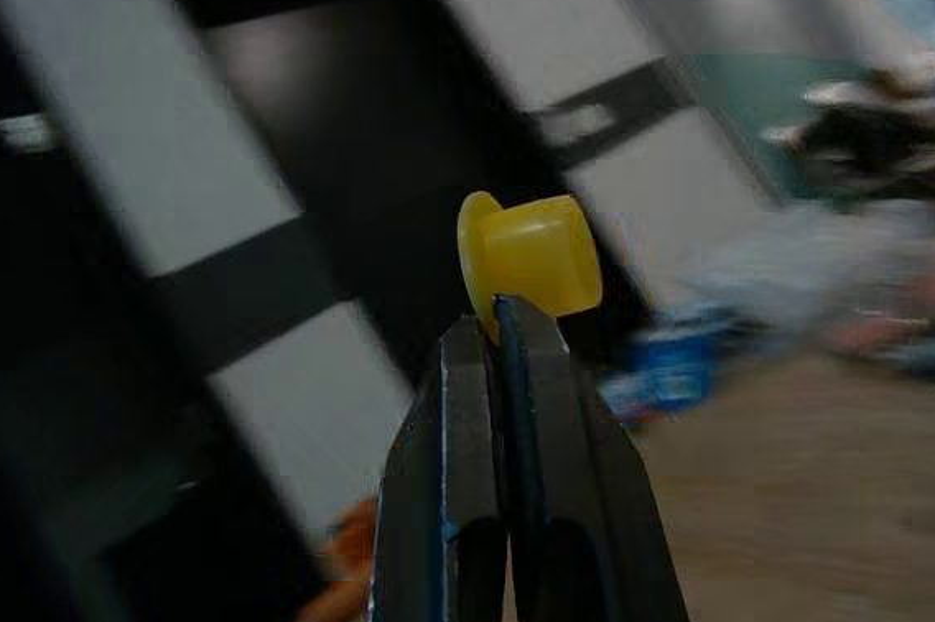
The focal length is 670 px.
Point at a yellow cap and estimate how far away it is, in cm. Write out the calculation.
Position in the image: (530, 250)
Edges: (463, 274), (588, 231)
Size in pixels = sqrt((588 - 463)^2 + (274 - 231)^2) = 132 px
Physical size: about 2.4 cm
Depth = focal length * physical size / size in pixels = 670 * 2.4 / 132 = 12.2 cm
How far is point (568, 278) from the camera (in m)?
0.119
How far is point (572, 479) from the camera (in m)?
0.069
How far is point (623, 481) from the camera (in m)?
0.072
